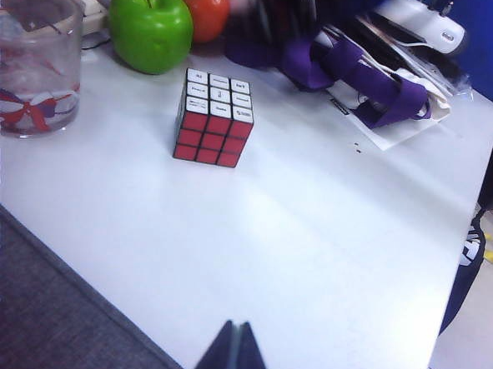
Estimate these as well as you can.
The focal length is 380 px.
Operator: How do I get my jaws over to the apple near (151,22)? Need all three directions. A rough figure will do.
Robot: left 10 cm; up 3 cm; forward 30 cm
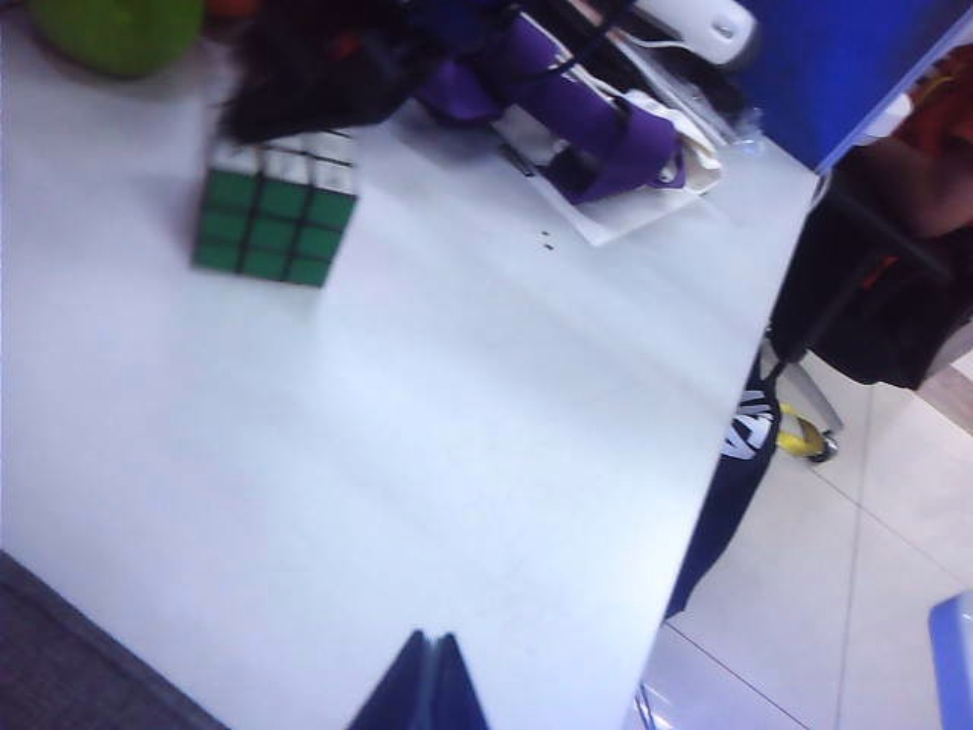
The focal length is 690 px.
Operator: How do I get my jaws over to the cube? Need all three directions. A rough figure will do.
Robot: left 8 cm; up 1 cm; forward 20 cm
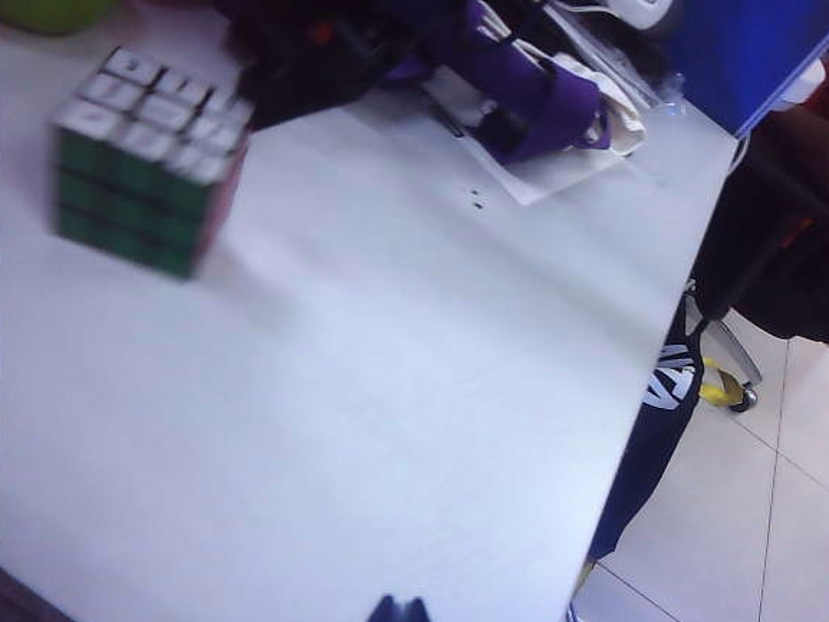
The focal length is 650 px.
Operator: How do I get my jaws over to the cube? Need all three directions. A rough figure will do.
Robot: left 10 cm; up 3 cm; forward 18 cm
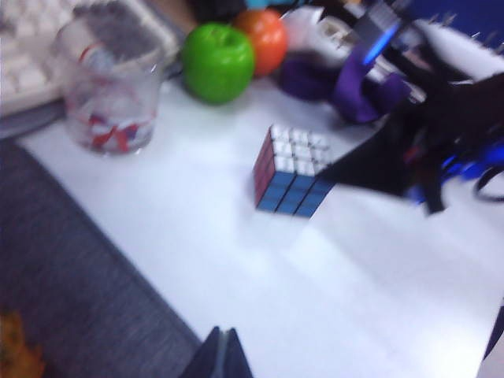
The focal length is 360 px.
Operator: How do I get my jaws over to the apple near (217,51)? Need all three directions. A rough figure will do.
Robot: left 3 cm; up 3 cm; forward 31 cm
